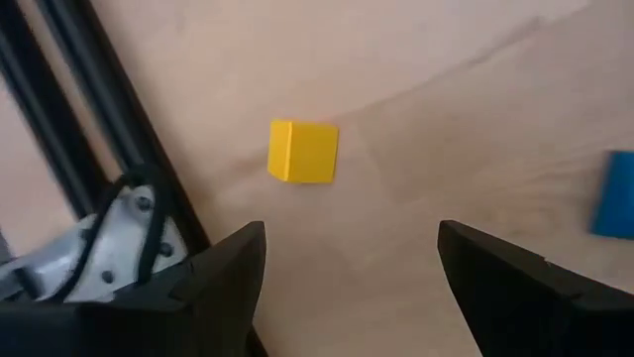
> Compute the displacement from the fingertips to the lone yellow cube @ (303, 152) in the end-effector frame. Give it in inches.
0.7 inches left / 0.5 inches up / 2.8 inches forward
